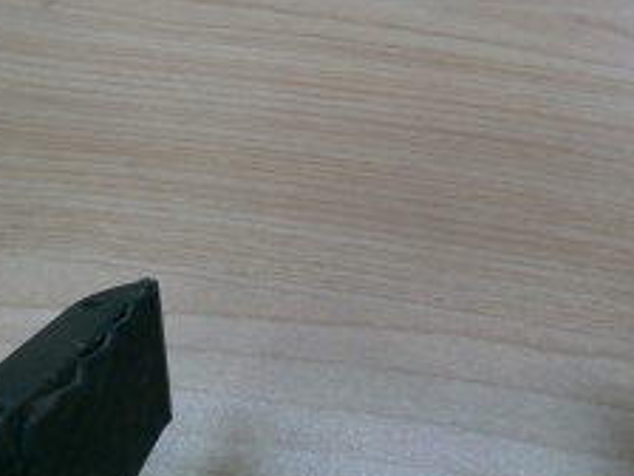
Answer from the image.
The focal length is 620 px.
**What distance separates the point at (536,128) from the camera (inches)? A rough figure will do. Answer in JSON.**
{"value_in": 6}

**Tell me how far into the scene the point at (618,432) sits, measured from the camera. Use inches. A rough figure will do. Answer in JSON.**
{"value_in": 4}

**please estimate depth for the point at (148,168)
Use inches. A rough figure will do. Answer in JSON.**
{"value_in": 6}

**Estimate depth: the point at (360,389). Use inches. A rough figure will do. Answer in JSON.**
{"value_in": 5}

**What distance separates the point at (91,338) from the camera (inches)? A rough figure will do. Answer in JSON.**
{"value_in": 3}

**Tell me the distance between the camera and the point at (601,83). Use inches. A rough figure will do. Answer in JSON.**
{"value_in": 6}

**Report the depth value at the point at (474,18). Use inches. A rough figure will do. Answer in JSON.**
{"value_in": 7}

